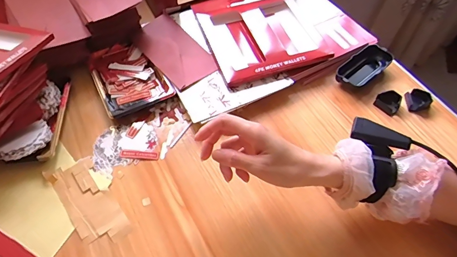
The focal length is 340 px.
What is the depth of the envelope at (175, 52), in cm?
62.0
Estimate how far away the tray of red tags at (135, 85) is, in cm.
60.3
